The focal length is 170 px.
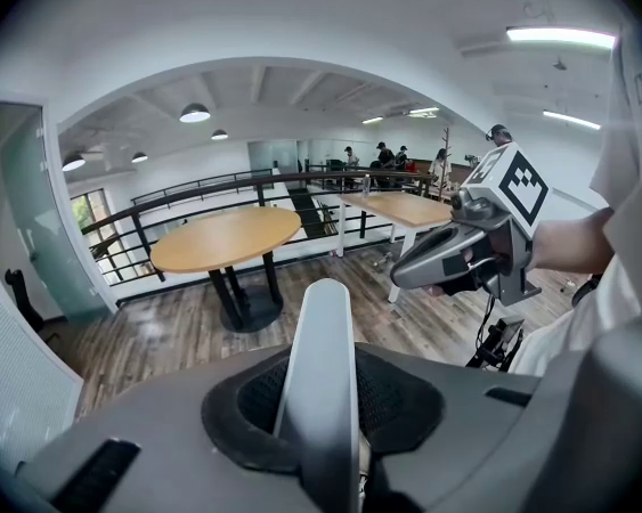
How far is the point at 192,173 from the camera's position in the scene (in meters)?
5.363

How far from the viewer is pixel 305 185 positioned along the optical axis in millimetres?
7754

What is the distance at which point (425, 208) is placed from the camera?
4.666 ft

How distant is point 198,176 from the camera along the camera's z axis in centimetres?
551.3

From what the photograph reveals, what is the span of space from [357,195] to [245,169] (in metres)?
6.156

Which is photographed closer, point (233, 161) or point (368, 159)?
point (233, 161)

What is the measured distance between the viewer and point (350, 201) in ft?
5.471

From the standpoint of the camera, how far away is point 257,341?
1140mm

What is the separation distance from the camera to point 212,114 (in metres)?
4.556

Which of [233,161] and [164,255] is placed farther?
[233,161]

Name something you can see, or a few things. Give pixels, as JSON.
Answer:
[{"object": "handle", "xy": [321, 391]}]

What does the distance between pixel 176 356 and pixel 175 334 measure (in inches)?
9.20

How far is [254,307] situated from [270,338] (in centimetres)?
36.1

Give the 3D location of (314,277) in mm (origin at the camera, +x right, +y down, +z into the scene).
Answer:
(-72, 223, 1803)

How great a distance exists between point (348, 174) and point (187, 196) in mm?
1737

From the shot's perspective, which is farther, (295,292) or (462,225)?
(295,292)

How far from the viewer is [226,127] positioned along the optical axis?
5.043m

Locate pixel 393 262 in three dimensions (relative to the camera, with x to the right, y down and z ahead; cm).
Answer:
(89.9, 7.6, 202.7)
